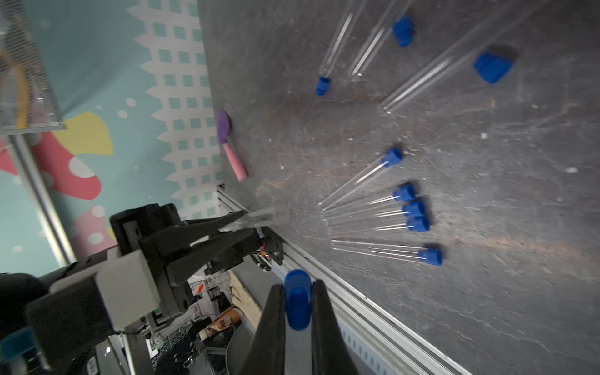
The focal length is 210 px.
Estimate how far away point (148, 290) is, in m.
0.119
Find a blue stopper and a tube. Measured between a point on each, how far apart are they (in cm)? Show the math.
Blue stopper: pixel (297, 284), depth ≈ 8.7 cm
Tube: pixel (501, 24), depth ≈ 15.3 cm
Offset in the image plane ≈ 21.0 cm
Depth offset = 15.3 - 8.7 = 6.6 cm
Distance = √(offset in the image plane² + depth offset²) = √(21.0² + 6.6²) = 22.0 cm
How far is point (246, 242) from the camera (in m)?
0.484
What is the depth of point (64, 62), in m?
0.482
